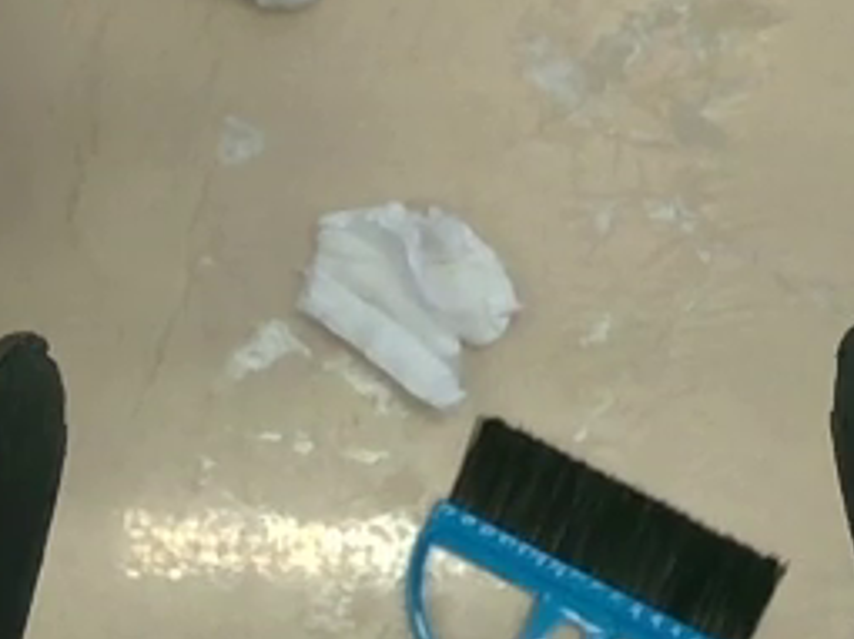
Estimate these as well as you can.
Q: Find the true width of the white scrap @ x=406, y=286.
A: 2.5 in
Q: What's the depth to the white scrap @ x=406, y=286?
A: 16.1 in
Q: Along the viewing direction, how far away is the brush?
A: 16.1 in
